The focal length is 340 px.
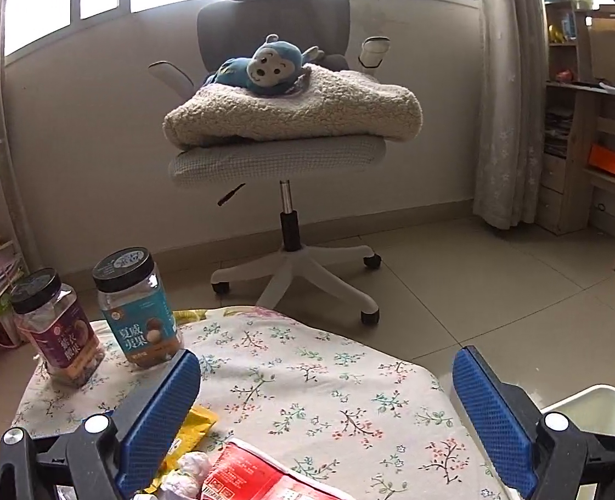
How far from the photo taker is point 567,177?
3.788ft

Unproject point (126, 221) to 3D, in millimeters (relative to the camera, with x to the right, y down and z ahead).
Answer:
(-726, -118, 1216)

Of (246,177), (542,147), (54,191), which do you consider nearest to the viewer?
(246,177)

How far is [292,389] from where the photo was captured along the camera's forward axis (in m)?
0.40

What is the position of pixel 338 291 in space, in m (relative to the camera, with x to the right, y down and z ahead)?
(0.084, 0.111, 0.909)

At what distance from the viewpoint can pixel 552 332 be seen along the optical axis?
745 mm

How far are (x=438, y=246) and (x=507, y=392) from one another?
4.248ft

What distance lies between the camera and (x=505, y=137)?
3.704 ft

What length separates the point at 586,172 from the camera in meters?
1.16

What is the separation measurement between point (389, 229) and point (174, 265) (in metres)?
0.93

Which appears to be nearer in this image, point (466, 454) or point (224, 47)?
point (466, 454)

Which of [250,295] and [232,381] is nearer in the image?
[232,381]

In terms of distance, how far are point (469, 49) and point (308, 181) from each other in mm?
983

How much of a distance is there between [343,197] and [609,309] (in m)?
1.12

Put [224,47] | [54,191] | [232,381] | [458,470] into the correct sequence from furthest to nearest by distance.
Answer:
1. [54,191]
2. [224,47]
3. [232,381]
4. [458,470]

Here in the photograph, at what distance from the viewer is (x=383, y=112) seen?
62.0 centimetres

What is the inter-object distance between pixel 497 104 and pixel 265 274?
1101 mm

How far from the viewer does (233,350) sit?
18.45 inches

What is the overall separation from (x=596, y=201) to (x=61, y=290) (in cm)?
207.4

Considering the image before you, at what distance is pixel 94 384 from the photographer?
406 millimetres

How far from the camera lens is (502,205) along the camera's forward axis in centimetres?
124.1

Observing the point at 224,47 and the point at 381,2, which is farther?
the point at 381,2

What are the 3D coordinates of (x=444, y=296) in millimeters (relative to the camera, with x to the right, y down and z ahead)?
(424, 141, 983)
